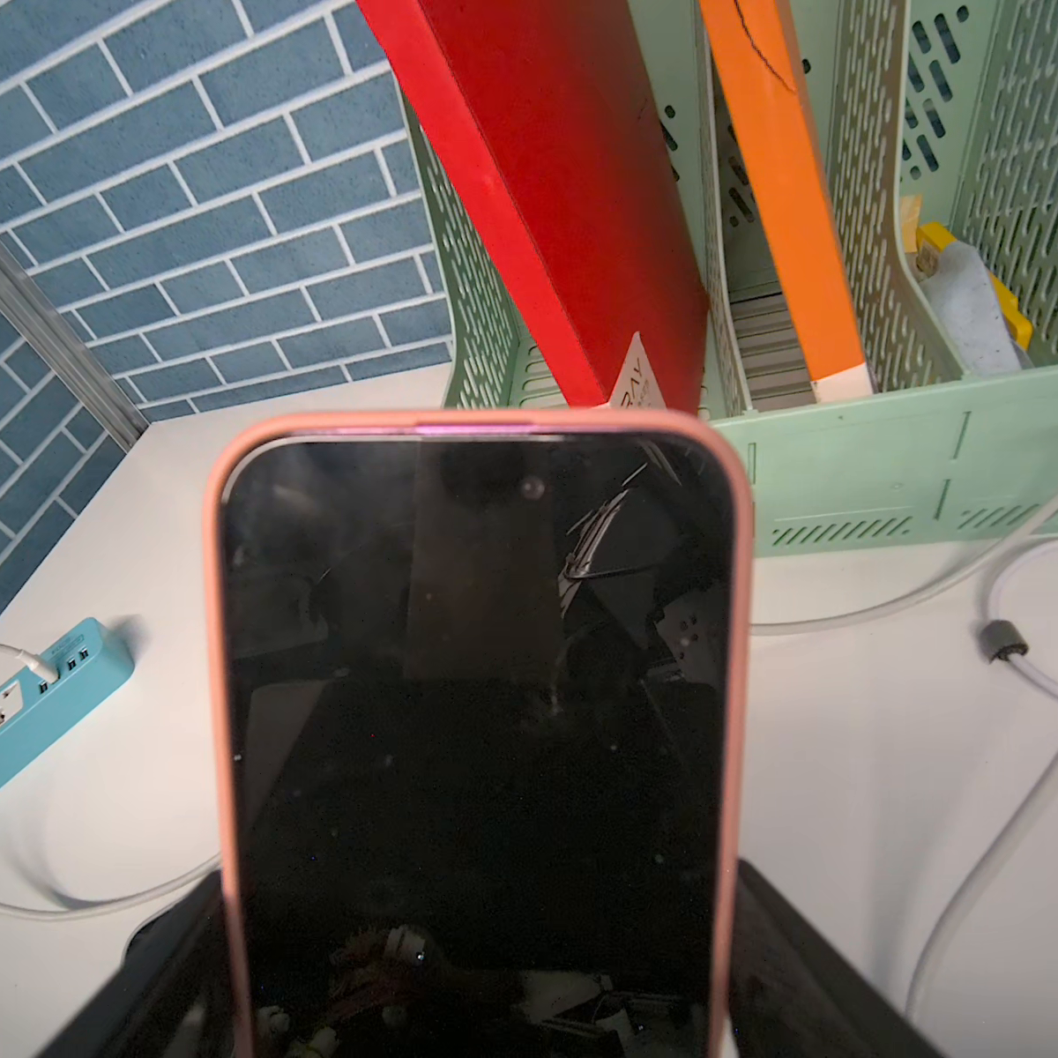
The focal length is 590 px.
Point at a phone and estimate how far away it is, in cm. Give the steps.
Pixel: (480, 578)
Endpoints: (215, 735), (741, 732)
Apparent span = √((741 - 215)² + (735 - 732)²) = 526 px
True span ≈ 7.0 cm
Depth = focal length × true span / apparent span = 590 × 7.0 / 526 = 7.9 cm
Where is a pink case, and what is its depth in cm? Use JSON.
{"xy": [592, 420], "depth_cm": 7.4}
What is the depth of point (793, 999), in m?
0.070
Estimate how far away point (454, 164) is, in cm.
22.8
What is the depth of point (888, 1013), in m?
0.065
